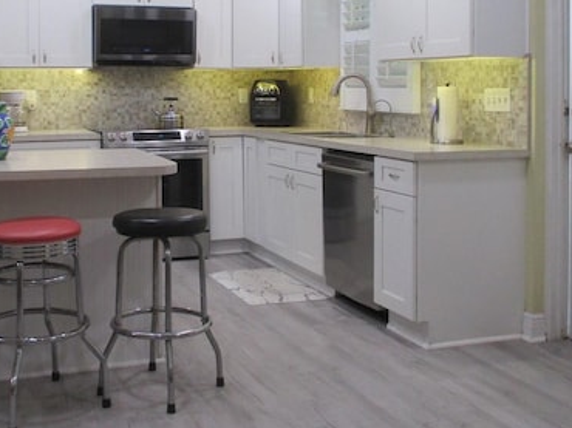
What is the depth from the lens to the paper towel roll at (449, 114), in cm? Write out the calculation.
Opposite edges: (446, 84), (448, 144)
True size parallel to the image plane ~ 32.9 cm
Size in the image = sqrt((448 - 446)**2 + (144 - 84)**2) = 60 px
Focal length ~ 750 px
Distance = focal length * true size / size in the image = 750 * 32.9 / 60 = 411.2 cm
